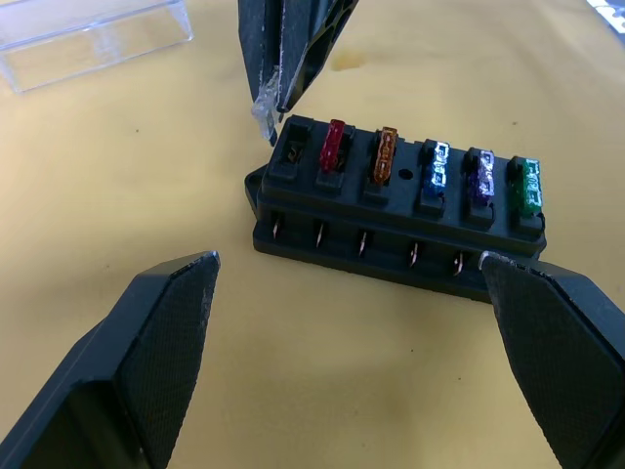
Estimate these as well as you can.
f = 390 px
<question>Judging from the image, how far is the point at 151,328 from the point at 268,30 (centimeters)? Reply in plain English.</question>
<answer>Just about 8.3 cm.</answer>
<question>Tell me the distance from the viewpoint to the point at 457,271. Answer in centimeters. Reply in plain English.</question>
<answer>Maybe 13.0 cm.</answer>
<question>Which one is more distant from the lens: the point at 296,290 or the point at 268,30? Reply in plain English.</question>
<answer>the point at 296,290</answer>
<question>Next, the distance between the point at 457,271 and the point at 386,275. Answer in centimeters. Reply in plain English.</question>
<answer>2.4 cm</answer>
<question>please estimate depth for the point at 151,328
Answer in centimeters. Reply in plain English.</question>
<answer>6.4 cm.</answer>
